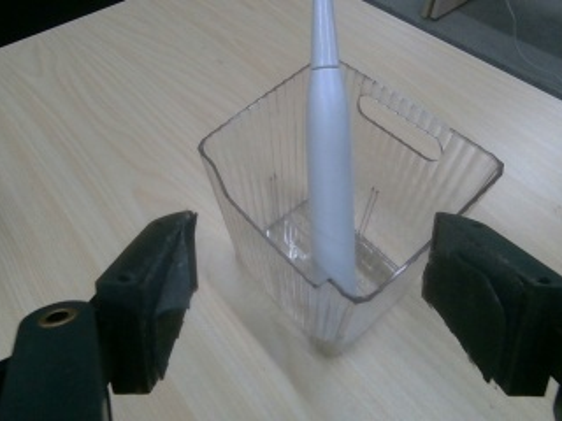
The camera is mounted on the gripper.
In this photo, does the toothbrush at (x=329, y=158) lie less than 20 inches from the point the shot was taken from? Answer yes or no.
yes
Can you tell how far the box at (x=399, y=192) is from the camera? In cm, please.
Around 22.4 centimeters.
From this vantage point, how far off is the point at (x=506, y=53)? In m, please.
Depth: 1.441 meters.
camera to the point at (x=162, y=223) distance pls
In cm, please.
That's 9.0 centimeters.
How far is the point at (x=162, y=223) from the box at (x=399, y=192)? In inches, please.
About 6.6 inches.
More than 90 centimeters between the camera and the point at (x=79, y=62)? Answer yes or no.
no
